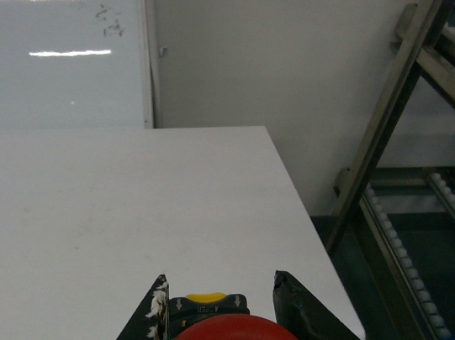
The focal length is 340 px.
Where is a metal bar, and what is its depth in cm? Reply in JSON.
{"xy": [431, 13], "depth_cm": 75.7}
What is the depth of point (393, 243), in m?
1.08
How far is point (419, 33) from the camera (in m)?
0.79
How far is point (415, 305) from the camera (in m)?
0.96
